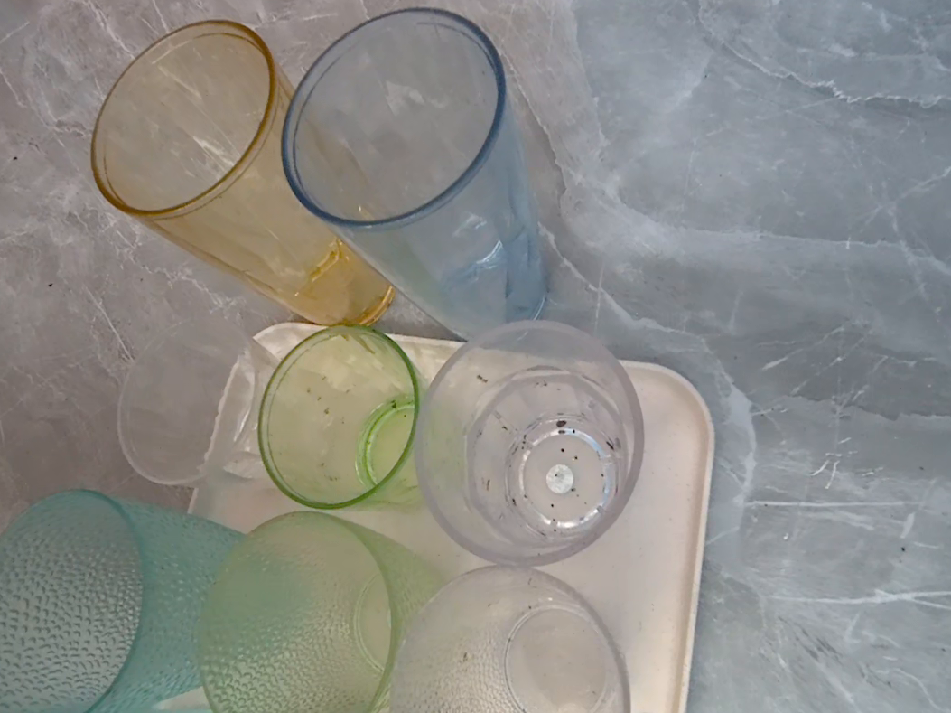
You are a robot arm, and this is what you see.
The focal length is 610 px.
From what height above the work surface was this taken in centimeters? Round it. The camera is 30 cm above the work surface.
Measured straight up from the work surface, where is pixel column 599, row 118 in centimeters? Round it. Pixel column 599, row 118 is 0 cm above the work surface.
